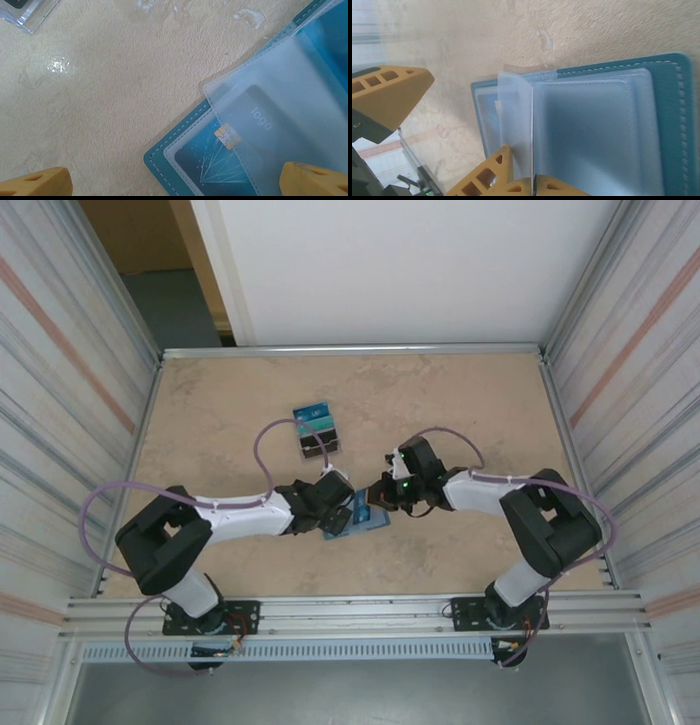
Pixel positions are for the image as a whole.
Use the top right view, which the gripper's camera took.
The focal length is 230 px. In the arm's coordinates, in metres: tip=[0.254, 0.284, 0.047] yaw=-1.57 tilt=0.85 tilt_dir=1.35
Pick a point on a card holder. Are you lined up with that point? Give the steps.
Card holder: pixel (683, 131)
Where the gripper would land if it went straight down: (582, 161)
Gap right in the image ≈ 0.041 m
Gap up in the image ≈ 0.030 m
Image right, in the arm's axes = (cos(yaw), sin(yaw)) = (cos(-1.57), sin(-1.57)) = (0.001, -1.000)
Image up, in the arm's axes = (-sin(yaw), cos(yaw)) = (1.000, 0.001)
Move = gap right × image right + gap up × image up = 0.041 × (0.001, -1.000) + 0.030 × (1.000, 0.001) = (0.030, -0.041) m
Goal = tip + move = (0.254, 0.284) + (0.030, -0.041) = (0.284, 0.243) m
Length of the move = √(0.030² + (-0.041)²) = 0.051 m
Lined up (within 0.02 m)? 0.051 ≥ 0.02, so no
